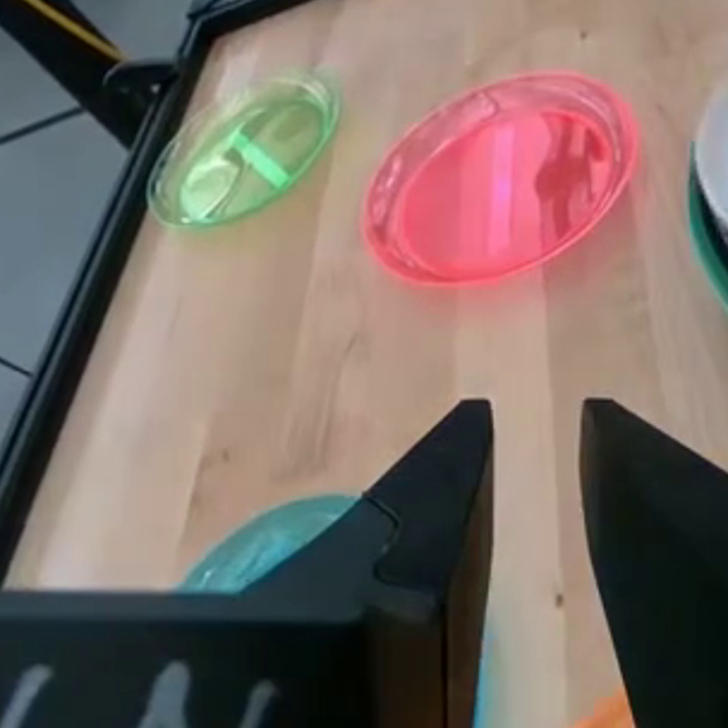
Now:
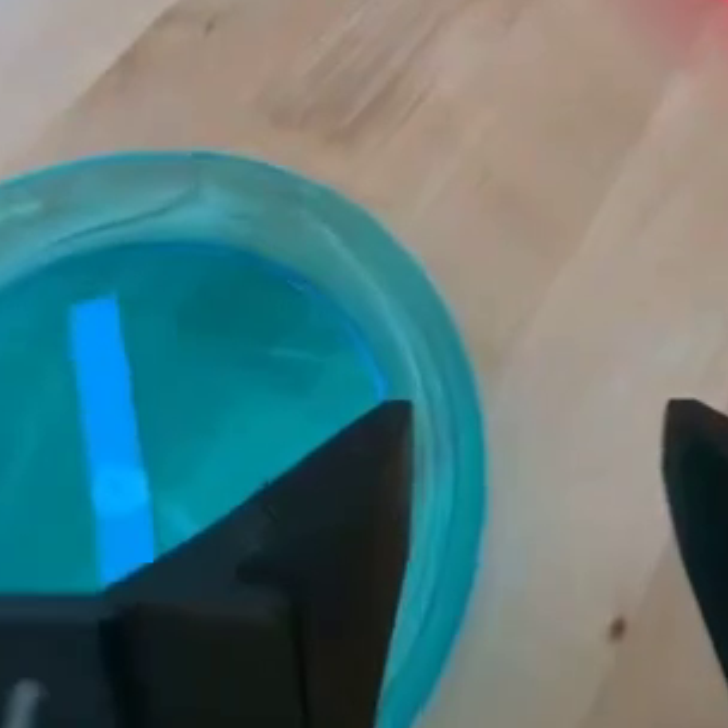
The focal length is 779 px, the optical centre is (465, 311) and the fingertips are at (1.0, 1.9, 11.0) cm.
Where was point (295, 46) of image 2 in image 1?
[273, 437]
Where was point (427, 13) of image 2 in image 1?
[326, 378]
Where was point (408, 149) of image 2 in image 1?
[354, 451]
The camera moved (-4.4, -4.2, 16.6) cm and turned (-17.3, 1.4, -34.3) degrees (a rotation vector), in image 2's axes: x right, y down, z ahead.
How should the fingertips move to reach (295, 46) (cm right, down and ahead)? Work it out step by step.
In image 1: (273, 437)
Lens distortion: small
Without the rotation = (273, 437) rotated by (17.3, -1.4, 34.3) degrees = (281, 74)
Shift in y = 74 - 46 = 28 px
Pixels from centre = 74 - 311 = -237 px
Depth = (focal length * move down - pixels from centre * move ahead) / shift = (779 * (-4.2) - (-237) * 16.6) / 28 = (-3271.8 - (-3934.2)) / 28 = 662.4 / 28 = 23.7 cm
Right of the camera = (x - centre x) * depth / focal length = (295 - 465) * 23.7 / 779 = -5.2 cm
Down from the camera = (y - centre y) * depth / focal length = (46 - 311) * 23.7 / 779 = -8.1 cm
Offset = (right, down, depth) - fingertips = (-5.2, -8.1, 23.7) - (1.0, 1.9, 11.0) = (-6.2, -10.0, 12.7) cm
Is that point where the fingertips would close? no
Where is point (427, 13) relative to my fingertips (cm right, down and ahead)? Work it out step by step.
In image 1: (326, 378)
Lens distortion: small
Without the rotation = (326, 378) rotated by (17.3, -1.4, 34.3) degrees = (358, 53)
Shift in x = 358 - 427 = -69 px
Pixels from centre = 358 - 465 = -107 px
Depth = (focal length * move right - pixels from centre * move ahead) / shift = (779 * (-4.4) - (-107) * 16.6) / (-69) = (-3427.6 - (-1776.2)) / (-69) = -1651.4 / (-69) = 23.9 cm
Right of the camera = (x - centre x) * depth / focal length = (427 - 465) * 23.9 / 779 = -1.2 cm
Down from the camera = (y - centre y) * depth / focal length = (13 - 311) * 23.9 / 779 = -9.1 cm
Offset = (right, down, depth) - fingertips = (-1.2, -9.1, 23.9) - (1.0, 1.9, 11.0) = (-2.2, -11.0, 12.9) cm
Is that point where the fingertips would close? no
